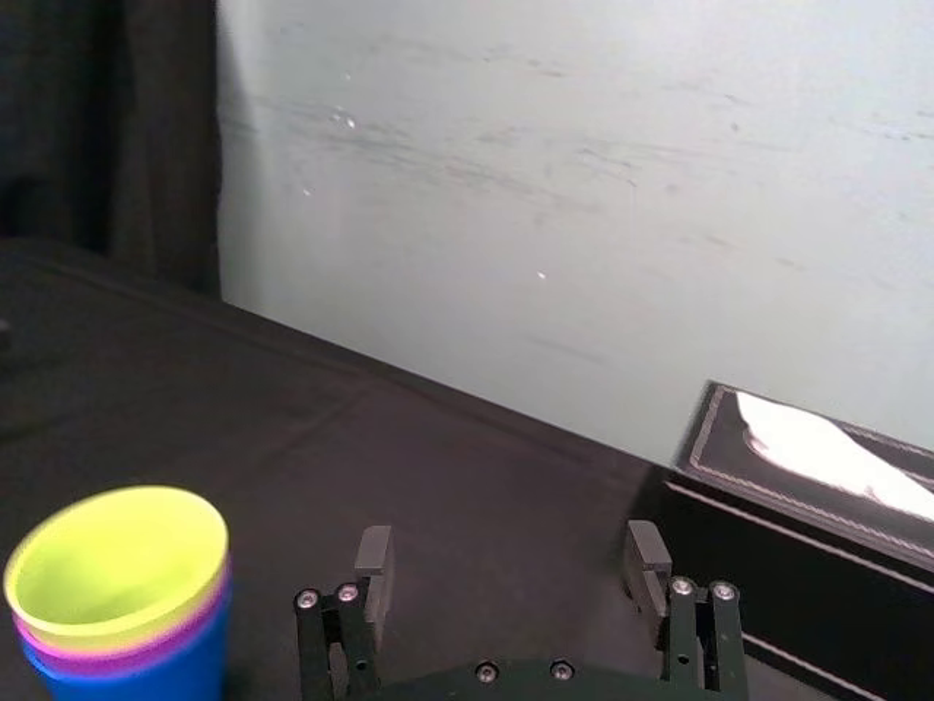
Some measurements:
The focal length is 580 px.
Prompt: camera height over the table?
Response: 263 millimetres

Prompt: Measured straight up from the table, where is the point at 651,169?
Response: 193 millimetres

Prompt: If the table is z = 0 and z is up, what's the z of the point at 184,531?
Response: 89 millimetres

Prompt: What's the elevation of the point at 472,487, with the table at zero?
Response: 0 millimetres

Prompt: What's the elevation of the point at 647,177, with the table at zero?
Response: 185 millimetres

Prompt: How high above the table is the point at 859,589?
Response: 71 millimetres

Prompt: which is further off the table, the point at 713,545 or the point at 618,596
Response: the point at 713,545

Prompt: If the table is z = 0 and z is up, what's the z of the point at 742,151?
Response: 227 millimetres

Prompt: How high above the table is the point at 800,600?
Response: 51 millimetres

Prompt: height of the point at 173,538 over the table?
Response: 84 millimetres

